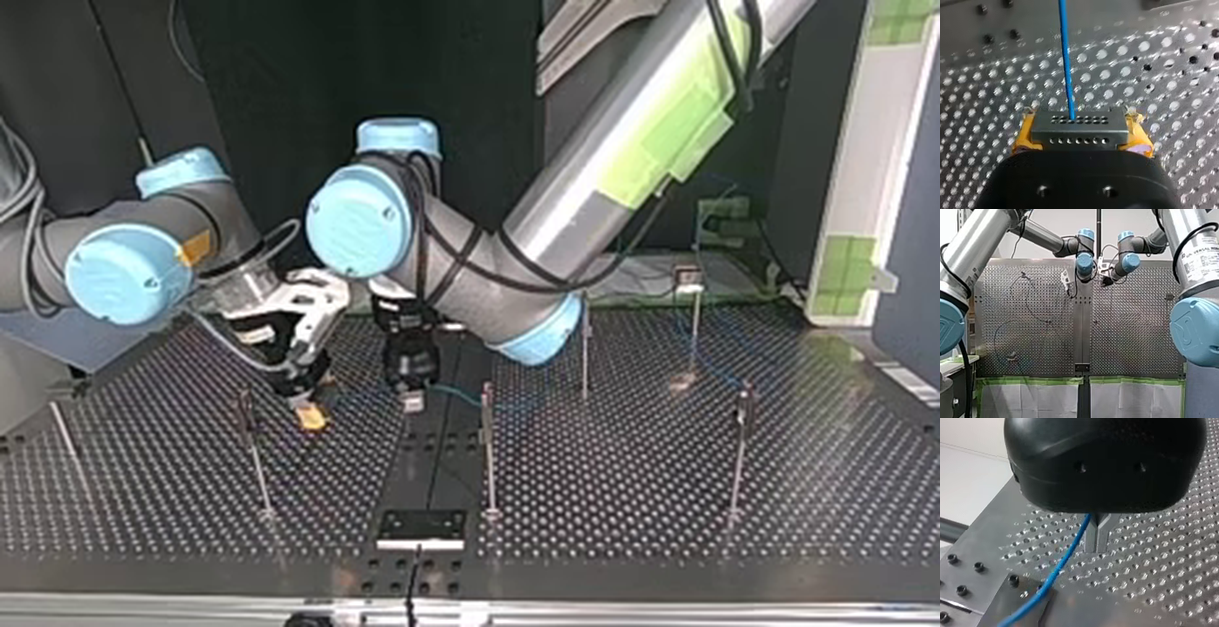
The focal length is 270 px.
In camera coordinates, the spot at pixel [1090, 571] has a depth of 30 centimetres.
In camera coordinates, the spot at pixel [1024, 508] has a depth of 36 centimetres.
In camera coordinates, the bolted corner plate at [959, 581] has a depth of 27 centimetres.
